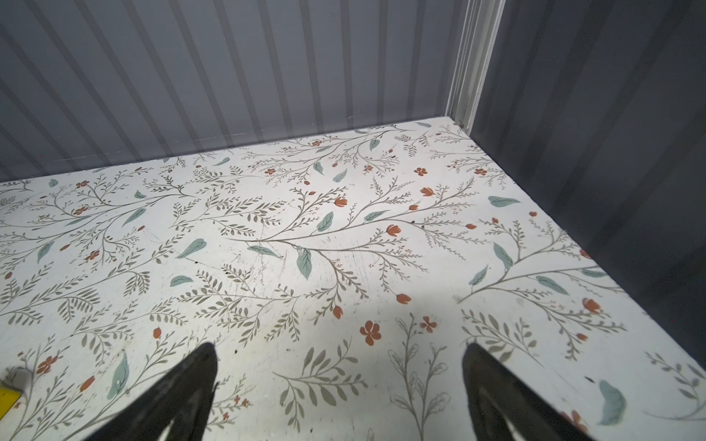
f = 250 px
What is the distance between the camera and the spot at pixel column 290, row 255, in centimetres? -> 26
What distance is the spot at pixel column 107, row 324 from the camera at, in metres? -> 0.22
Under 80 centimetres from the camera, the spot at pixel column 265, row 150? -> Yep.
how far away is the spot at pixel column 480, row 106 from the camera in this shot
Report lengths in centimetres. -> 42
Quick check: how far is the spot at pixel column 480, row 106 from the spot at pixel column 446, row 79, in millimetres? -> 73
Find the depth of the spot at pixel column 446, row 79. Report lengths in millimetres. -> 434
